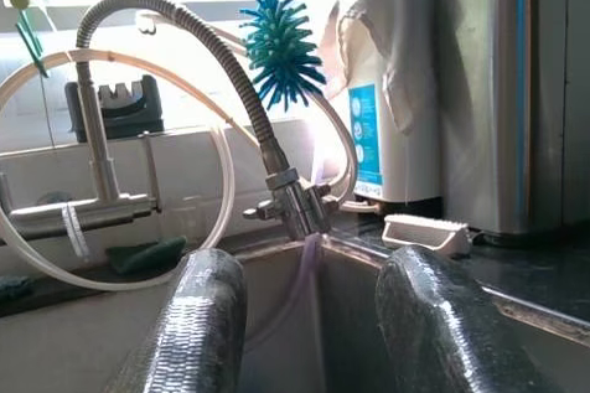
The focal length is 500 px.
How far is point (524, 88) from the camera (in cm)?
39.7
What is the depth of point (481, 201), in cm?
43.4
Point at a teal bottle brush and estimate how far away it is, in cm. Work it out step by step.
Location: (279, 48)
Opposite edges: (249, 34), (307, 19)
Apparent size = sqrt((307 - 249)**2 + (34 - 19)**2) = 60 px
Physical size ~ 4.9 cm
Depth = focal length * physical size / apparent size = 500 * 4.9 / 60 = 40.8 cm
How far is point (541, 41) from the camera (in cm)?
38.8
